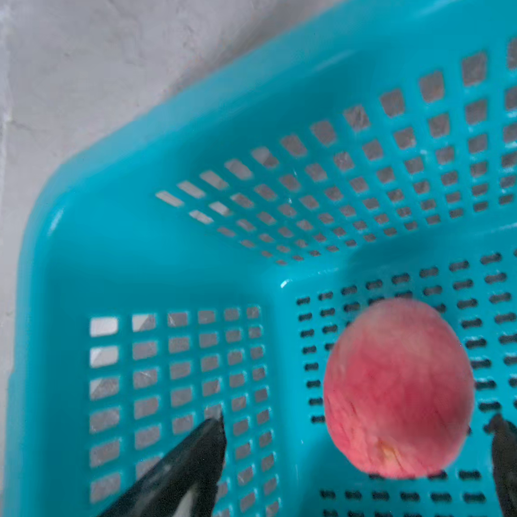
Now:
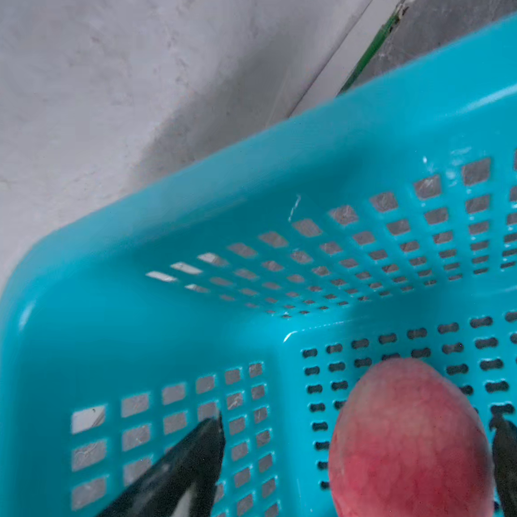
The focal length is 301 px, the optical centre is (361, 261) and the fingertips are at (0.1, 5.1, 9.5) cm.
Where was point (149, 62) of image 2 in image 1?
[159, 25]
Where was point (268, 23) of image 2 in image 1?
out of view
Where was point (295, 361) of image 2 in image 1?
[290, 309]
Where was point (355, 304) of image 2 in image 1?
[344, 247]
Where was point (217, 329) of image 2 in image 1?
[218, 269]
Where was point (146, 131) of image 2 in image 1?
[155, 92]
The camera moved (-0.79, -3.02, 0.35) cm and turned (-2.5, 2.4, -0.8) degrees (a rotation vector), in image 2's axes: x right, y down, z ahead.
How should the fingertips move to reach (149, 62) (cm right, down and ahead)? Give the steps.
In image 1: (159, 25)
Lens distortion: small
Corrected for the turn = (159, 25) rotated by (2.5, -2.4, 0.8) degrees = (136, -8)
Disparity in y = -8 − 62 = -70 px
Pixels from centre = -8 − 261 = -269 px
Depth = (focal length × move down − pixels from centre × move ahead) / disparity = (301 × (-3.02) − (-269) × 0.35) / (-70) = (-909.02 − (-94.15)) / (-70) = -814.87 / (-70) = 11.6 cm
Right of the camera ≈ -8.1 cm
Down from the camera ≈ -7.2 cm
From the fingertips = (right, down, depth) − fingertips = (-8.1, -7.2, 11.6) − (0.1, 5.1, 9.5) = (-8.2, -12.3, 2.1) cm
Between the fingers? no
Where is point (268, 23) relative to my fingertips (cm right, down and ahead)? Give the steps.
In image 1: out of view, so can't triangulate
Depth ≈ 14.4 cm
Right of the camera ≈ -4.4 cm
Down from the camera ≈ -10.6 cm
From the fingertips = (right, down, depth) − fingertips = (-4.4, -10.6, 14.4) − (0.1, 5.1, 9.5) = (-4.5, -15.7, 4.9) cm
Between the fingers? no
